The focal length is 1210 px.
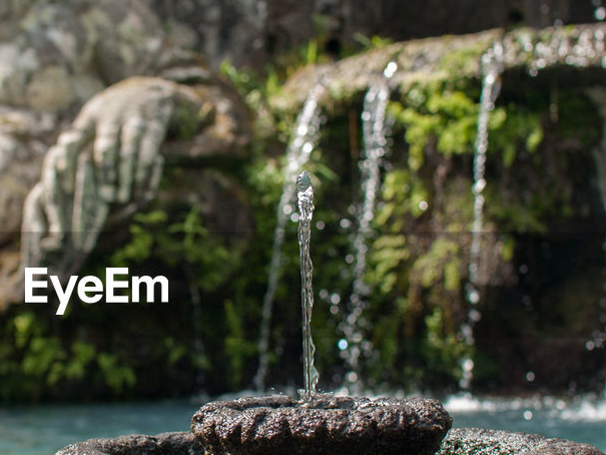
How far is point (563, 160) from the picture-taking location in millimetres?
6080

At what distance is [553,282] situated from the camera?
20.2ft

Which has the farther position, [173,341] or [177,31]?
[177,31]

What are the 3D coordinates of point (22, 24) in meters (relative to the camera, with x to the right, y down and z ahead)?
(-1.48, -1.07, 6.32)

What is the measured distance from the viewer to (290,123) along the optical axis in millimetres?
6461

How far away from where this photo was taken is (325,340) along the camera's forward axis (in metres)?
6.11

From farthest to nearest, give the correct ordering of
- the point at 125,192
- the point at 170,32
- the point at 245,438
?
1. the point at 170,32
2. the point at 125,192
3. the point at 245,438

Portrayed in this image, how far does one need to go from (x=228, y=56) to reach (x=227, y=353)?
2421 mm

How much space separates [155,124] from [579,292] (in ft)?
7.39

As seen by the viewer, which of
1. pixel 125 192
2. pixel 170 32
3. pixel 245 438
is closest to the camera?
pixel 245 438

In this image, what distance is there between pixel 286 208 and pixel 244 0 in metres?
2.12

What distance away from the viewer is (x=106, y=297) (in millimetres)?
5827

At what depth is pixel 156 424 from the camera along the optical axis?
4889mm

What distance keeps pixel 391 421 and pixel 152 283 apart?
3.96 m

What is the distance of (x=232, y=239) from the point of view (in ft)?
19.6

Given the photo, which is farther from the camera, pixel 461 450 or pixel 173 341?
pixel 173 341

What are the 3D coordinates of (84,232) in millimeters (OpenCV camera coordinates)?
(-989, 19, 5426)

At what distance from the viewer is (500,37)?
5.87m

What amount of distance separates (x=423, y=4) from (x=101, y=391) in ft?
11.5

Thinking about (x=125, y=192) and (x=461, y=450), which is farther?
(x=125, y=192)

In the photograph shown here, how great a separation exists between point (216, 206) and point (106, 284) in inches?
26.1

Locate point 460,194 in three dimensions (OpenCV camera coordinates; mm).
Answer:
(758, -156, 5998)

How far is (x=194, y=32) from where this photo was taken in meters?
7.66
